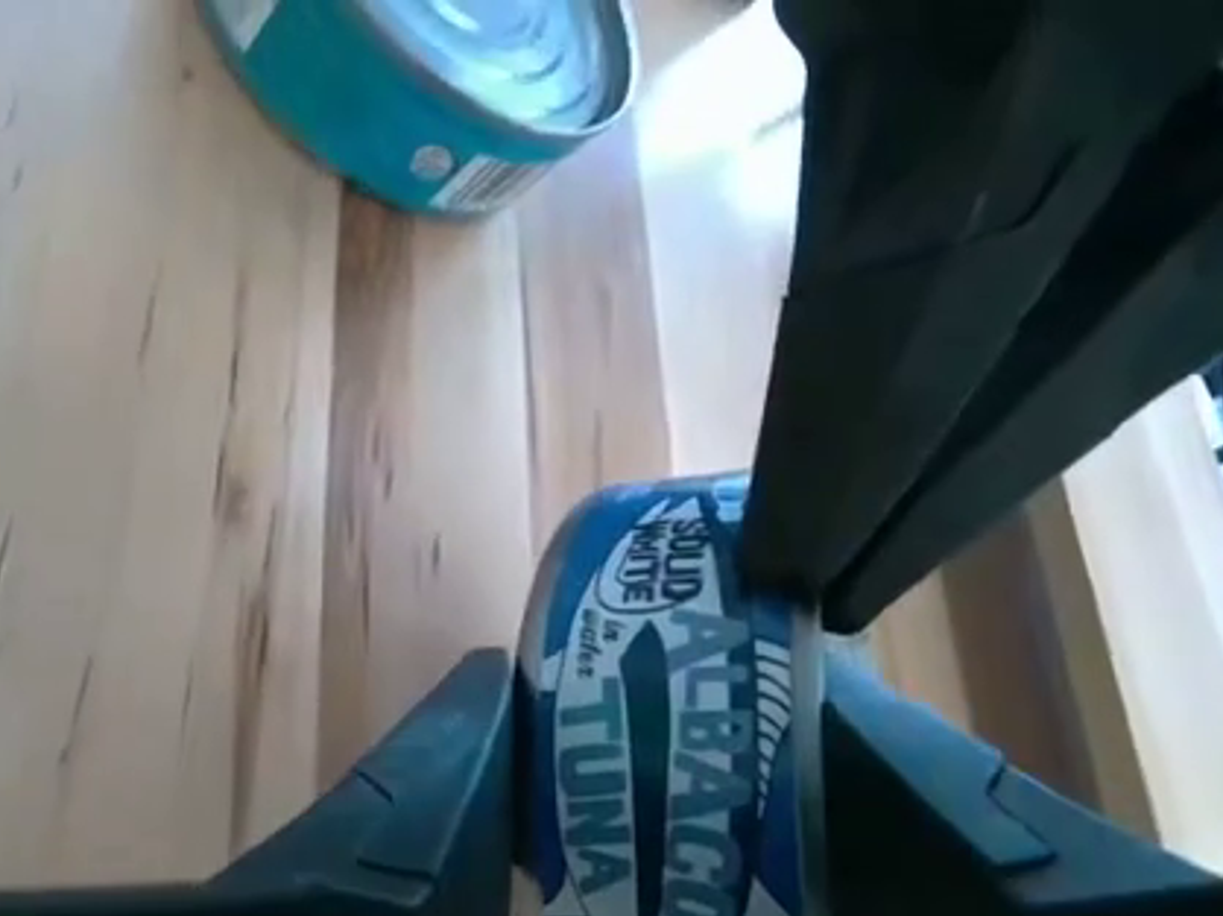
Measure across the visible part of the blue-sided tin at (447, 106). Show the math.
Physical size ≈ 7.1 cm
Endpoints: (261, 106), (624, 106)
Apparent size = 624 − 261 = 363 px
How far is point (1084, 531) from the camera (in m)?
0.273
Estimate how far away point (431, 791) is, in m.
0.071
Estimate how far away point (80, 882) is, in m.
0.117
